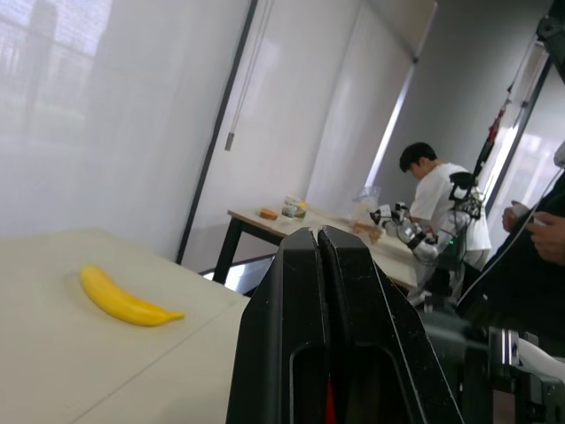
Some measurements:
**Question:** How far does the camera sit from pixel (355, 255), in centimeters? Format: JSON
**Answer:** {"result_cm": 7.5}

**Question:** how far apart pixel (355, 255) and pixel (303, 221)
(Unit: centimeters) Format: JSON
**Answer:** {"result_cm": 166.6}

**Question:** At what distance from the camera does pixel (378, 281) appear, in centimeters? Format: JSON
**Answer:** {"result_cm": 6.9}

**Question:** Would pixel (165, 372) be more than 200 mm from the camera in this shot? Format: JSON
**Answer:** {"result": true}

